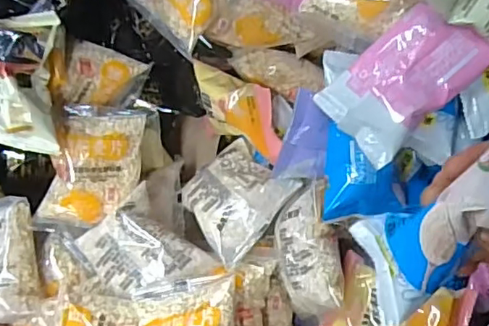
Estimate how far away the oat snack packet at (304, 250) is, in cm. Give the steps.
Opposite edges: (301, 192), (321, 320)
True size: about 9.4 cm
Size in the image = sqrt((321 - 301)^2 + (320 - 192)^2) = 130 px
Focal length: about 560 px
Distance = focal length * true size / size in the image = 560 * 9.4 / 130 = 40.5 cm
